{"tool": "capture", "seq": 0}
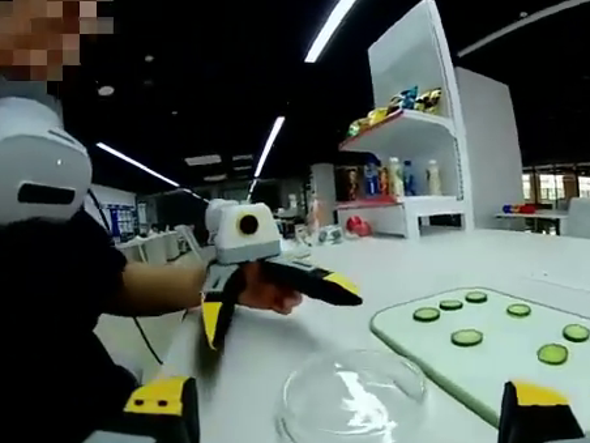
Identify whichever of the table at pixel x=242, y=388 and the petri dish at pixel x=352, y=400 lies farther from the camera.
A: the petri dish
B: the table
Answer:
B: the table
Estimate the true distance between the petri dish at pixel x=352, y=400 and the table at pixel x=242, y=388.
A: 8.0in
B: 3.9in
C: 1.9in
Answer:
B: 3.9in
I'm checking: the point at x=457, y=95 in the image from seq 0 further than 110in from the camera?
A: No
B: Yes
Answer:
A: No
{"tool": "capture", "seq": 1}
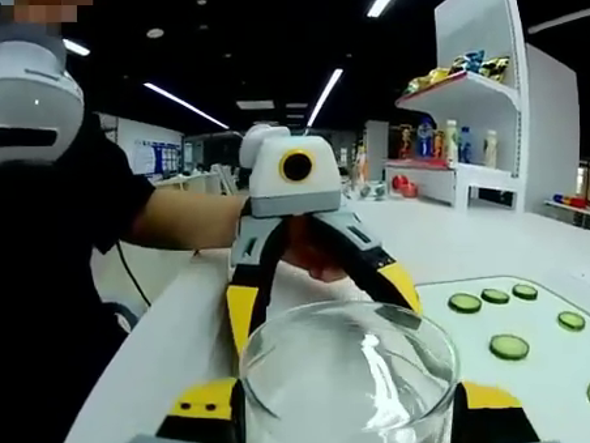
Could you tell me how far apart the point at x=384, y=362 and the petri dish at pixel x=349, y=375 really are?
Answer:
0.8in.
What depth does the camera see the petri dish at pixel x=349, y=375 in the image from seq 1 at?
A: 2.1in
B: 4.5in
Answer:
B: 4.5in
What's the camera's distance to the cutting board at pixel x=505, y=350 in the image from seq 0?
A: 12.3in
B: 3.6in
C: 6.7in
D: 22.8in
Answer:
C: 6.7in
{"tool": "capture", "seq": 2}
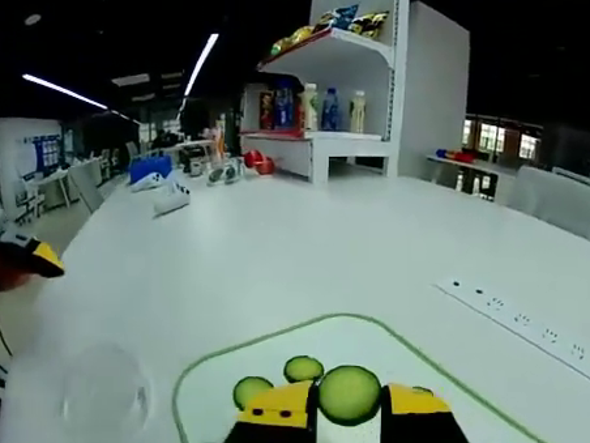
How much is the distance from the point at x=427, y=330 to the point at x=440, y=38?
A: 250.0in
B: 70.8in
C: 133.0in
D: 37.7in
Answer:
C: 133.0in
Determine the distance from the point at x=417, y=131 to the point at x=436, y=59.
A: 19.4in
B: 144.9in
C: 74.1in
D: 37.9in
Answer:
D: 37.9in
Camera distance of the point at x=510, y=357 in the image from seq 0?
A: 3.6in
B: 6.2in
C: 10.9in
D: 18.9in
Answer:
B: 6.2in
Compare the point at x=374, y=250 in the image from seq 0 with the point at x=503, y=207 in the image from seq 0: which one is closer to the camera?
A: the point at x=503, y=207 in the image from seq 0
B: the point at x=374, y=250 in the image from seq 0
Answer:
B: the point at x=374, y=250 in the image from seq 0
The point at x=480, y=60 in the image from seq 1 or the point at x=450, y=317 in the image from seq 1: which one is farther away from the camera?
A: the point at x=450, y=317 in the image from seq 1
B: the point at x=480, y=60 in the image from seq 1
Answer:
B: the point at x=480, y=60 in the image from seq 1
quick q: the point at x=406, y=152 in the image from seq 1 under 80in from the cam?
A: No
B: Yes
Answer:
B: Yes
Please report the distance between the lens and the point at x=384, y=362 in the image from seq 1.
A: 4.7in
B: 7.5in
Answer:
A: 4.7in
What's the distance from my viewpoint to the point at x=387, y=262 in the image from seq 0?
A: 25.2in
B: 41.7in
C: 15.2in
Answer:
A: 25.2in
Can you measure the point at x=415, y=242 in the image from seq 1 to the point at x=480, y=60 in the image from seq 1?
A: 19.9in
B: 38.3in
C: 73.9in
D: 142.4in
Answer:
B: 38.3in
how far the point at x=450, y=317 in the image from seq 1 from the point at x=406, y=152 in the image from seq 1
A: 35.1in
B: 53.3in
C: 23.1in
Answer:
B: 53.3in
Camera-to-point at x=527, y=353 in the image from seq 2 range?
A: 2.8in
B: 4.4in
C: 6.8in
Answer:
C: 6.8in
